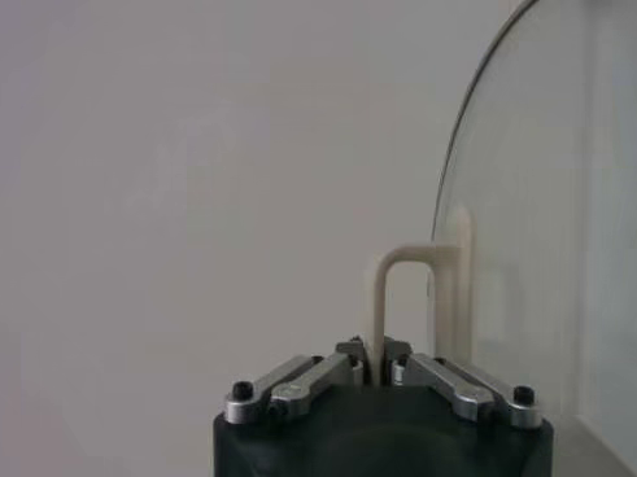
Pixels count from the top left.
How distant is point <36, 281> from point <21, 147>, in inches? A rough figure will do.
Estimated: 8in.
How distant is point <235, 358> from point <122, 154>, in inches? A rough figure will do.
Estimated: 13in.
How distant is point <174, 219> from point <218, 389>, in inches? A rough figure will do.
Estimated: 10in.
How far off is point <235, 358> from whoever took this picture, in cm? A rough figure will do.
It's roughly 63cm from the lens.
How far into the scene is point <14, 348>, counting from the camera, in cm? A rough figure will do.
The camera is 68cm from point <14, 348>.
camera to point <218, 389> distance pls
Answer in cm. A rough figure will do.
Point <218, 389> sits about 64cm away.
